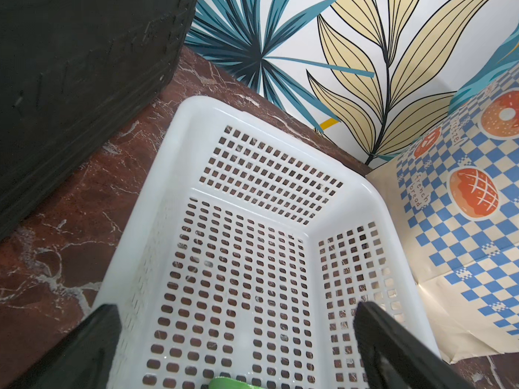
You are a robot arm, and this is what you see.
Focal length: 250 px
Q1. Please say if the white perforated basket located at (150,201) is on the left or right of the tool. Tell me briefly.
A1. Left.

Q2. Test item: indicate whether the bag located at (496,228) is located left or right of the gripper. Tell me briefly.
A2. Right.

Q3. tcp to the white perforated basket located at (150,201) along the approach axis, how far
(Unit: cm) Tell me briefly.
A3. About 7.3 cm.

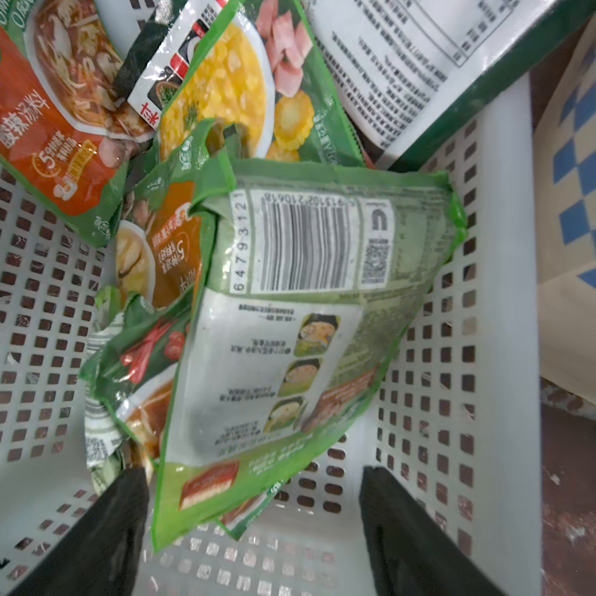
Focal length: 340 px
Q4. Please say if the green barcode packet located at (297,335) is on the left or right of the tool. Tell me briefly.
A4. Right.

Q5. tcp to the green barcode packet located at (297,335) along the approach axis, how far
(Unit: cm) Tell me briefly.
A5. About 3.3 cm.

